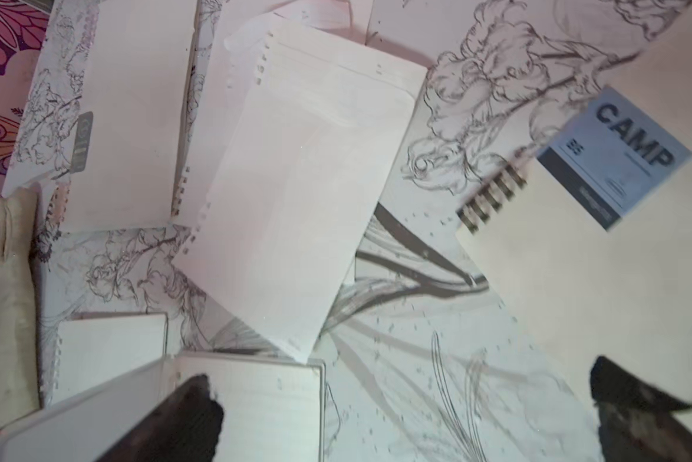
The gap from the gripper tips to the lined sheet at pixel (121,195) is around 16 inches.
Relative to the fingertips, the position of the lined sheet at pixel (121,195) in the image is higher.
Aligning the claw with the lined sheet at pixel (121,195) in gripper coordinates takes 11 inches left and 4 inches down.
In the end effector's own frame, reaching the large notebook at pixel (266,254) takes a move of 4 inches left, 4 inches down and 7 inches forward.
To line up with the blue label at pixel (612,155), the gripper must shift right.
